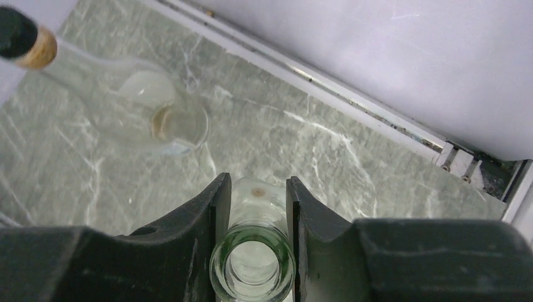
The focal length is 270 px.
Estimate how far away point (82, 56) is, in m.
0.425
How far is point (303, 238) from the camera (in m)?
0.084
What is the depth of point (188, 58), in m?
0.414
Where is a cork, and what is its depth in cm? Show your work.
Position in the image: (39, 56)
Edges: (27, 69), (53, 34)
Size in the image = √((53 − 27)² + (69 − 34)²) = 44 px
Real size ≈ 2.6 cm
Depth = focal length × real size ÷ size in the image = 270 × 2.6 ÷ 44 = 16.0 cm
